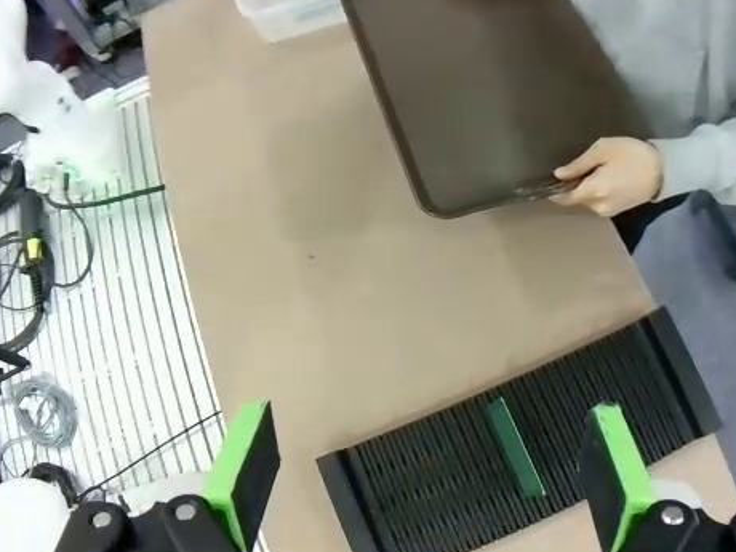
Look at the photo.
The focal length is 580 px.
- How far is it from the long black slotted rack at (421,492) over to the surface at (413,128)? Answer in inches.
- About 17.0 in, straight-line.
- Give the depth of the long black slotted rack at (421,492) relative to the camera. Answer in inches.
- I'd say 26.1 in.
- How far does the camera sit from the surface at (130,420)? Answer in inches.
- Close to 35.5 in.
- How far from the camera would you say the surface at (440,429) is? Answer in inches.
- About 26.9 in.
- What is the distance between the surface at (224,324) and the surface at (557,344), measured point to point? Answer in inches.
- Somewhere around 17.8 in.
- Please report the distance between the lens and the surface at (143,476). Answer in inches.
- Its depth is about 34.2 in.
